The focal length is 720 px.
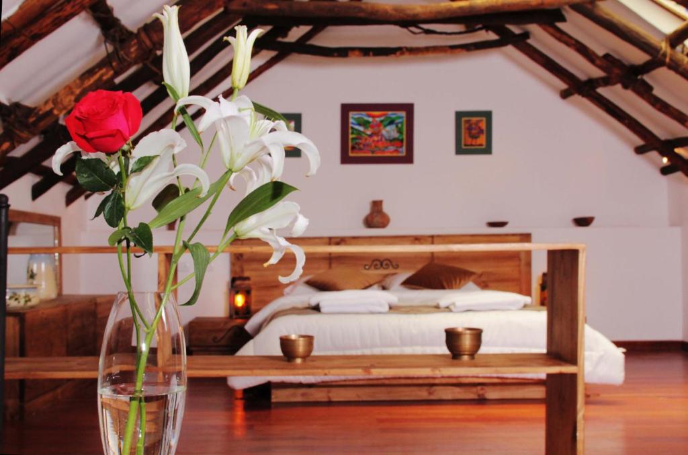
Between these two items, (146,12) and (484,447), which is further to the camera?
(146,12)

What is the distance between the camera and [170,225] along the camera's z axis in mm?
6035

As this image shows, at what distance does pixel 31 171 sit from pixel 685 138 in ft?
15.8

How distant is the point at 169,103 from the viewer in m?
5.49

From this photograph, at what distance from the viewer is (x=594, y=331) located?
402 cm

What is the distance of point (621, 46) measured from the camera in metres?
5.05

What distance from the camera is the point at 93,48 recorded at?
3848 millimetres

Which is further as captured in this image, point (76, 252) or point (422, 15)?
point (422, 15)

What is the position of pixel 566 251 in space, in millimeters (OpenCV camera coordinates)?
(639, 67, 2057)

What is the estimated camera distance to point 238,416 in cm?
376

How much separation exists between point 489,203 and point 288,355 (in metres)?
4.58

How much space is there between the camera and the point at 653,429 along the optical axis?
3504mm

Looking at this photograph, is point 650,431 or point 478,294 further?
point 478,294

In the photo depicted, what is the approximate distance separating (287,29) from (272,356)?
410 cm

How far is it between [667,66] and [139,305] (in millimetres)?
4585

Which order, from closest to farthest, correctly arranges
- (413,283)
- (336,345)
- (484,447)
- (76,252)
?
(76,252)
(484,447)
(336,345)
(413,283)

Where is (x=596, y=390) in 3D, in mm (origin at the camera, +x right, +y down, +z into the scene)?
(1541, 993, 4379)

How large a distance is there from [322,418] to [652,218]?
13.2 ft

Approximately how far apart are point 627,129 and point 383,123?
2.14 metres

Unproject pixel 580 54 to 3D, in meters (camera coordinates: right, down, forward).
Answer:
(1.75, -1.28, 5.30)

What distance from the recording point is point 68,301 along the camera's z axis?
170 inches

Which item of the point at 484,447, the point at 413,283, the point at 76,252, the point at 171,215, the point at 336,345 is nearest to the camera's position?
the point at 171,215

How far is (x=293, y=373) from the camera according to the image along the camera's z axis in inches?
75.2
